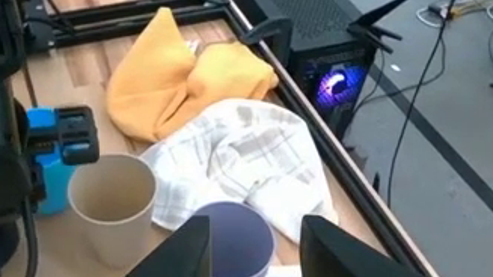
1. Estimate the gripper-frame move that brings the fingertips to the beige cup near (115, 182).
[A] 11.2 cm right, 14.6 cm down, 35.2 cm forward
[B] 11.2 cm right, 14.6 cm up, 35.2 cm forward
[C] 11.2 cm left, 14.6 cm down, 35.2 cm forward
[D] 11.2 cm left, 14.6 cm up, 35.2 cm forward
C
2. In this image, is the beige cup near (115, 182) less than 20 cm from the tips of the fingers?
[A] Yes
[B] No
B
